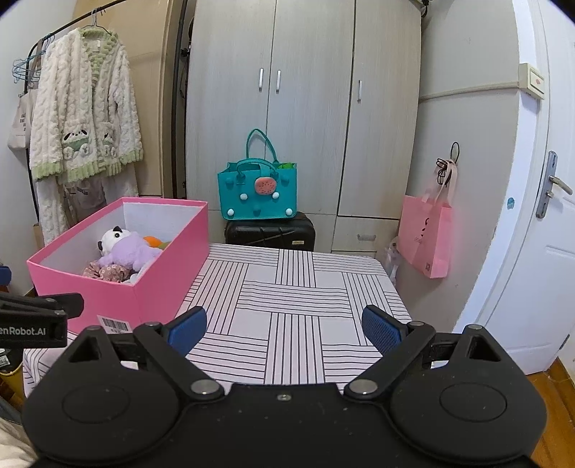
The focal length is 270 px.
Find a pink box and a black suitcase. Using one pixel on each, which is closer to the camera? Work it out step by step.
Pink box: at (158, 274), depth ~ 29.9 cm
Black suitcase: at (270, 232), depth ~ 103.3 cm
Compare the depths: 29.9 < 103.3
Closer: pink box
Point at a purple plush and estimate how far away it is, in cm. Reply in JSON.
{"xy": [131, 254], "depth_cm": 37.2}
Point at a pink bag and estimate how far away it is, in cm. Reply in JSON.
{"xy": [428, 238], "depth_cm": 90.2}
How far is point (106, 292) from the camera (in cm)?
24.3
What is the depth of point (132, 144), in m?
1.000
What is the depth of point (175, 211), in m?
0.501
